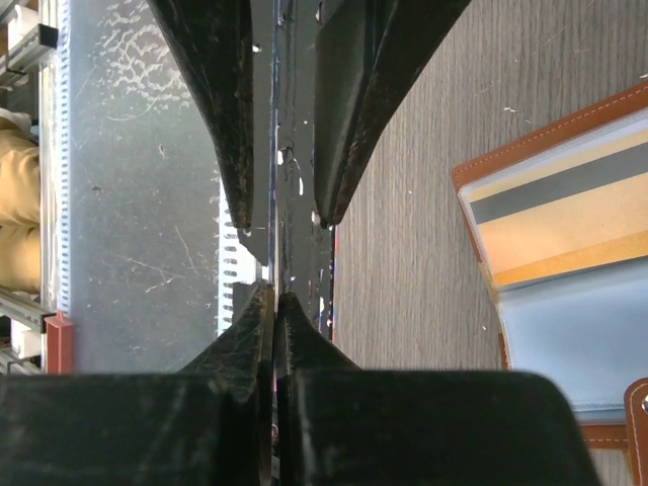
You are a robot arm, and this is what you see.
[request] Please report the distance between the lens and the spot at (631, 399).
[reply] Depth: 18.4 cm.
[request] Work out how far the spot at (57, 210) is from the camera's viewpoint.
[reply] Roughly 62.2 cm from the viewpoint.
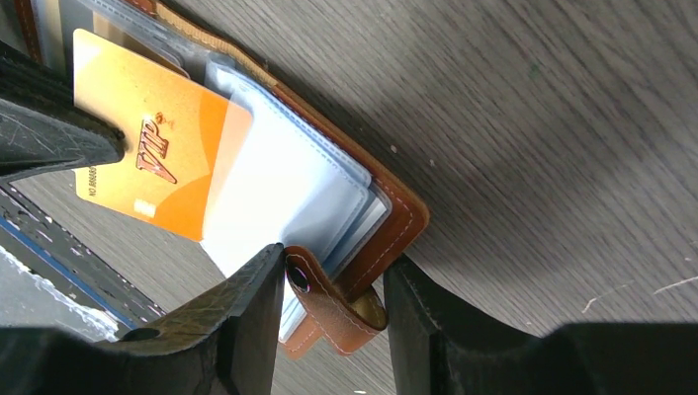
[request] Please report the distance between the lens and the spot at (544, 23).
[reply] Depth: 9.0 cm.
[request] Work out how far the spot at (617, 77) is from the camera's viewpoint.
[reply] Roughly 9.1 cm from the viewpoint.
